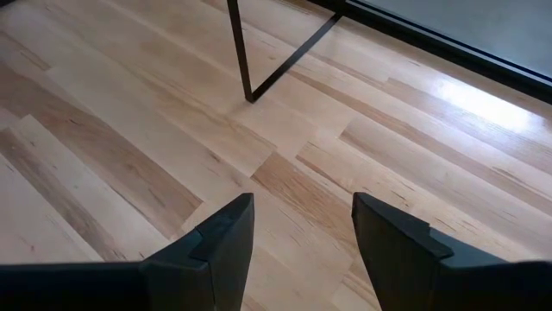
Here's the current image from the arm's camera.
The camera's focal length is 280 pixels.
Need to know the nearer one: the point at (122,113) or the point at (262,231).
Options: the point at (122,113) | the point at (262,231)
the point at (262,231)
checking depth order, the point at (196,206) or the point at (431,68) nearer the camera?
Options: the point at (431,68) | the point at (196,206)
the point at (196,206)
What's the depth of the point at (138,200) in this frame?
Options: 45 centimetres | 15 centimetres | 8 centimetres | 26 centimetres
26 centimetres
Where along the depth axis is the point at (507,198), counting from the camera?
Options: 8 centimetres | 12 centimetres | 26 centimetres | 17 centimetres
26 centimetres
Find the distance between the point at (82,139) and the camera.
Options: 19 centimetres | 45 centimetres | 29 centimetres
29 centimetres
